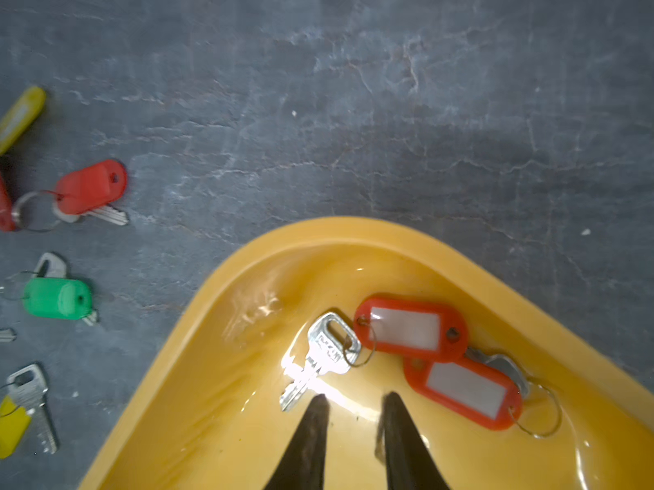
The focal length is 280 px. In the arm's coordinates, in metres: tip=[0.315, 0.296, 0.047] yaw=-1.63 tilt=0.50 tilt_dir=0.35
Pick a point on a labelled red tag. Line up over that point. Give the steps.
Labelled red tag: at (471, 388)
Going straight down, the gripper lands at: (371, 361)
Error right in the picture ≈ 0.042 m
Error up in the picture ≈ -0.005 m
Picture right, in the arm's axes = (cos(yaw), sin(yaw)) = (cos(-1.63), sin(-1.63)) = (-0.059, -0.998)
Picture up, in the arm's axes = (-sin(yaw), cos(yaw)) = (0.998, -0.059)
Move = error right * picture right + error up * picture up = 0.042 * (-0.059, -0.998) + (-0.005) * (0.998, -0.059) = (-0.007, -0.042) m
New position = tip + move = (0.315, 0.296) + (-0.007, -0.042) = (0.308, 0.254) m
Distance to move = sqrt((-0.007)^2 + (-0.042)^2) = 0.043 m
Lined up before moving (within 0.02 m)? 0.043 >= 0.02, so no
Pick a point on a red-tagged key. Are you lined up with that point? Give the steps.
Red-tagged key: at (419, 330)
Going straight down, the gripper lands at: (371, 361)
Error right in the picture ≈ 0.021 m
Error up in the picture ≈ 0.017 m
Picture right, in the arm's axes = (cos(yaw), sin(yaw)) = (cos(-1.63), sin(-1.63)) = (-0.059, -0.998)
Picture up, in the arm's axes = (-sin(yaw), cos(yaw)) = (0.998, -0.059)
Move = error right * picture right + error up * picture up = 0.021 * (-0.059, -0.998) + 0.017 * (0.998, -0.059) = (0.016, -0.022) m
New position = tip + move = (0.315, 0.296) + (0.016, -0.022) = (0.331, 0.274) m
Distance to move = sqrt(0.016^2 + (-0.022)^2) = 0.027 m
Lined up (within 0.02 m)? 0.027 >= 0.02, so no
